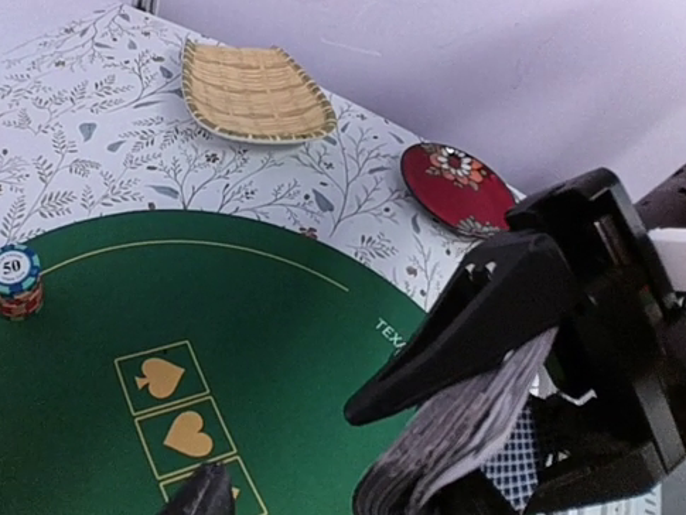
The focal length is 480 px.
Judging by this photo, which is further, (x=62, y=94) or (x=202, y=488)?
(x=62, y=94)

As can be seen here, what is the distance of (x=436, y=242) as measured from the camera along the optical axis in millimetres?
494

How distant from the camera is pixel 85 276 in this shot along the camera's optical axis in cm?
32.8

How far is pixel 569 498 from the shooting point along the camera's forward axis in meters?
0.12

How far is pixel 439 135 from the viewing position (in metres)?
0.69

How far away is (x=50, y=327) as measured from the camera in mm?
293

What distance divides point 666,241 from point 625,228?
1.3cm

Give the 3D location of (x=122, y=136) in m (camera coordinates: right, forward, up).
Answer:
(-0.221, 0.438, 0.120)

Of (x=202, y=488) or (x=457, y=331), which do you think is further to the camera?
(x=457, y=331)

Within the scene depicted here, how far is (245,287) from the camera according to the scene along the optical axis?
0.38 metres

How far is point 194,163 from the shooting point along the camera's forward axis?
1.467 feet

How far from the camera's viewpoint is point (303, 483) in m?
0.29

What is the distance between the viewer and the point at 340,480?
0.989 ft

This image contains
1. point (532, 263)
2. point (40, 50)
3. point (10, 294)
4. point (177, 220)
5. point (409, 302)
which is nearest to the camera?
point (532, 263)

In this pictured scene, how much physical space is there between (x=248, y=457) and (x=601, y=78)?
1.984 ft

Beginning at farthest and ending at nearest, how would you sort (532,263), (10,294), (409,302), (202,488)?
(409,302), (10,294), (532,263), (202,488)

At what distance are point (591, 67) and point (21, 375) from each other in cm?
69.1

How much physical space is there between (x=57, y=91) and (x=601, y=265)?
21.25 inches

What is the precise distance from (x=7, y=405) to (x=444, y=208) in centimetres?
45.3

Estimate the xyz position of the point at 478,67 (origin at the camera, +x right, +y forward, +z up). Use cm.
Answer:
(18.5, 60.2, 25.7)

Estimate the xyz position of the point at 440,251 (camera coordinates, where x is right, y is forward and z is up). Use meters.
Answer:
(0.100, 0.488, 0.006)

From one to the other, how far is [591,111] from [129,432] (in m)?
0.65

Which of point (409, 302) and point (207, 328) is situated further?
point (409, 302)
